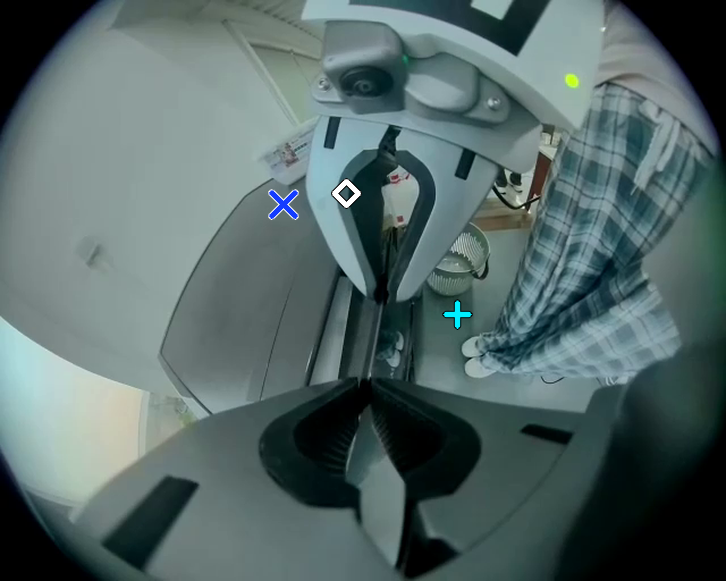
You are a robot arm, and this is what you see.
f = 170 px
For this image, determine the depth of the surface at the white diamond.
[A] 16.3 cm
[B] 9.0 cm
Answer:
B
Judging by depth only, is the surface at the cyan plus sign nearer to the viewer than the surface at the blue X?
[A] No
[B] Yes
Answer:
A
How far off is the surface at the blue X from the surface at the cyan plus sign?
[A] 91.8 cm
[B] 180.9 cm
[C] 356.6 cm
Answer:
A
